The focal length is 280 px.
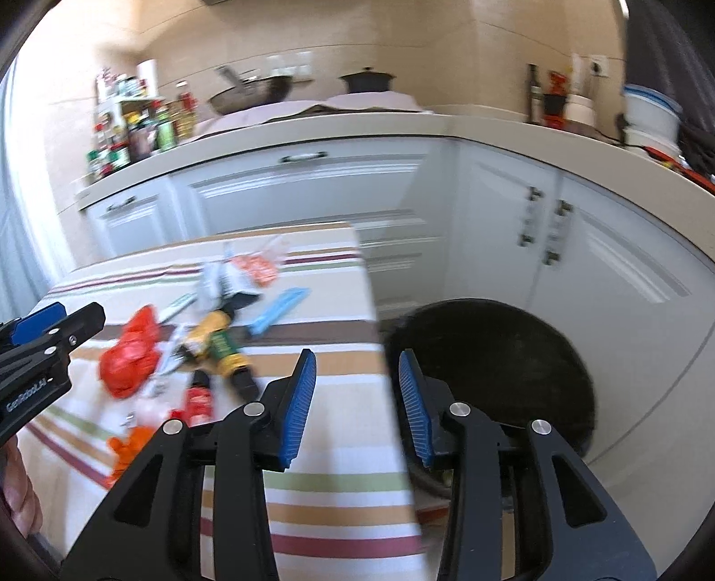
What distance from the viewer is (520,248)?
0.499 metres

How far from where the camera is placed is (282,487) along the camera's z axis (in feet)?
0.418

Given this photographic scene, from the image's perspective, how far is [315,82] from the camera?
945mm

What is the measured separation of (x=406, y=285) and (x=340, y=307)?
70.1 cm

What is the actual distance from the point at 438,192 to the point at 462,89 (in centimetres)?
41.0

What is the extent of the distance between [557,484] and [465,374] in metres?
0.388

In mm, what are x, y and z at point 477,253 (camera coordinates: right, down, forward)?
(317, -98, 686)

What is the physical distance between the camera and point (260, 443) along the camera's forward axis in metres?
0.066

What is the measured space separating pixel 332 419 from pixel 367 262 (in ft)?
2.365

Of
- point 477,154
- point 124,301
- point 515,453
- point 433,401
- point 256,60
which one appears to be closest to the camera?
point 515,453

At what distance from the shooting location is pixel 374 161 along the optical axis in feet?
2.237

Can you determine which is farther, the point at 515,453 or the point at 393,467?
the point at 393,467

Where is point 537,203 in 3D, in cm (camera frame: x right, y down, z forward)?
(32.7, -15.8, 40.9)

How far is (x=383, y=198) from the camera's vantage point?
0.749 meters

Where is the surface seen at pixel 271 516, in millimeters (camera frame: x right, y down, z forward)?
(-48, 127, 111)

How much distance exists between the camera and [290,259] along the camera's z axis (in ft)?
1.154

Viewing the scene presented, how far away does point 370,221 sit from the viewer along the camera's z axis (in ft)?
2.576

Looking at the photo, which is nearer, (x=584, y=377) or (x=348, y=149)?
(x=584, y=377)

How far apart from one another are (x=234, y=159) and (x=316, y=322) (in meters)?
0.594

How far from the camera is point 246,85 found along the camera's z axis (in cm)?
61.9

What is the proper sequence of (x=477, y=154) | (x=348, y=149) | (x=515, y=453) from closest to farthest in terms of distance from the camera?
(x=515, y=453), (x=477, y=154), (x=348, y=149)

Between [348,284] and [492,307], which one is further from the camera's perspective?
[492,307]

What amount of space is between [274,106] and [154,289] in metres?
0.626
